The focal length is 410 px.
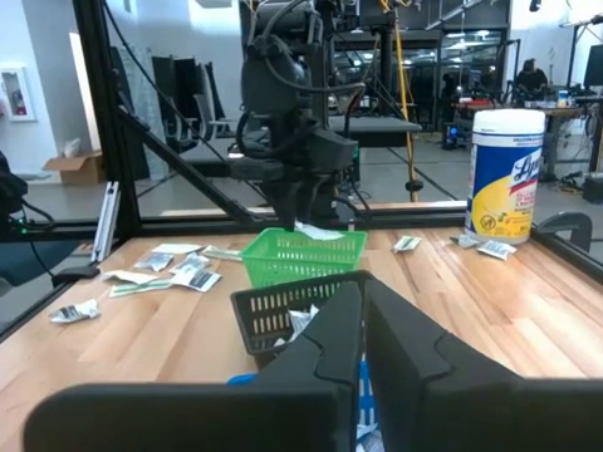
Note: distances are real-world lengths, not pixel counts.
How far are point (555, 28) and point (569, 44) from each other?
8.64 inches

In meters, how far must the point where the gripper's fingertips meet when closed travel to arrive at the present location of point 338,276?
0.318

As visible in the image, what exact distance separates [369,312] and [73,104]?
16.519 feet

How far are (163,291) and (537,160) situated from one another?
0.584 meters

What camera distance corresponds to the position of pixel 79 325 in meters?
0.481

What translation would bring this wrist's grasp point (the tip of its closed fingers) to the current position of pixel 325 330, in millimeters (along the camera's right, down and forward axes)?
(-13, 0, -34)

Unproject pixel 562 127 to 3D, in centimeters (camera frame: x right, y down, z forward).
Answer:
(250.4, -94.8, 373.1)

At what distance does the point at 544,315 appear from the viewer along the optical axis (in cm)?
44.1

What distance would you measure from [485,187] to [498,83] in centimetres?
419.7

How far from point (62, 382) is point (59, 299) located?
199 millimetres

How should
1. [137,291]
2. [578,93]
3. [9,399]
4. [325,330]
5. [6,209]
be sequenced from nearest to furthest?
1. [325,330]
2. [9,399]
3. [137,291]
4. [6,209]
5. [578,93]

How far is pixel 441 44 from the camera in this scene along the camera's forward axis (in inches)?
162.24

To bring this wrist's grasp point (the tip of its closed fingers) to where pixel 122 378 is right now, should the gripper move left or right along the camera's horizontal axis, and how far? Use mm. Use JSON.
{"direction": "left", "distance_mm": 181}

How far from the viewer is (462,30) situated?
421.9cm

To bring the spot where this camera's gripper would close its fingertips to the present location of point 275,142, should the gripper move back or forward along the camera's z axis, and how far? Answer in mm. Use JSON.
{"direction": "forward", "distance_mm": 376}

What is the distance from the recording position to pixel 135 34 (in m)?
3.947

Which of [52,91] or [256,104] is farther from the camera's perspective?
[52,91]

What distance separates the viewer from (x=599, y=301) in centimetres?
46.2

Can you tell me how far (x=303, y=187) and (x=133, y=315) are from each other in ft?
0.844

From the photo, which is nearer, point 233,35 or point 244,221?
point 244,221

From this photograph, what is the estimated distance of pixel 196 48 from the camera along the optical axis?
13.103 ft

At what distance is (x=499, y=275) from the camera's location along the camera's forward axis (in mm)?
545

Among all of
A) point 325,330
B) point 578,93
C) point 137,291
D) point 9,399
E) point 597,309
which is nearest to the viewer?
point 325,330

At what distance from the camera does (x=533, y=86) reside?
3.712m

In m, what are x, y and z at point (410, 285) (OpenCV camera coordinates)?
(0.145, 0.079, 0.532)

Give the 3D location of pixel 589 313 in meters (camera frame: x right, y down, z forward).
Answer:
(0.329, 0.100, 0.440)

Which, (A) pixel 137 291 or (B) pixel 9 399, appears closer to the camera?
(B) pixel 9 399
